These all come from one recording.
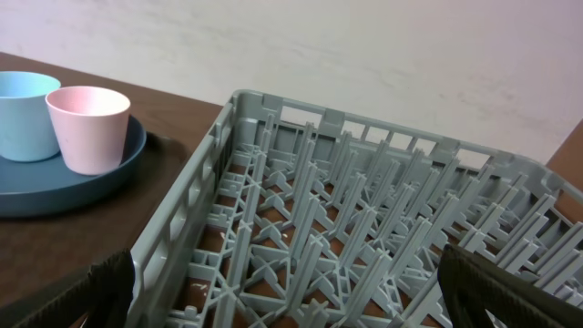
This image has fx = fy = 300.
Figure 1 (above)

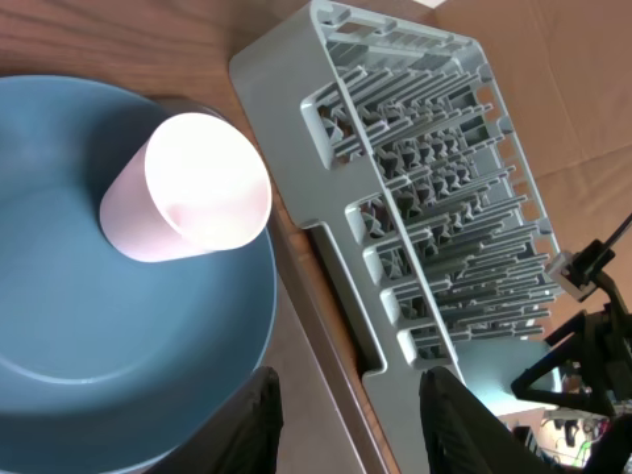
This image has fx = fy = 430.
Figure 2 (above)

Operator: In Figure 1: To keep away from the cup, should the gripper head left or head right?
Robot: Right
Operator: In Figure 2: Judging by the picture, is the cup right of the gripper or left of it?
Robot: Left
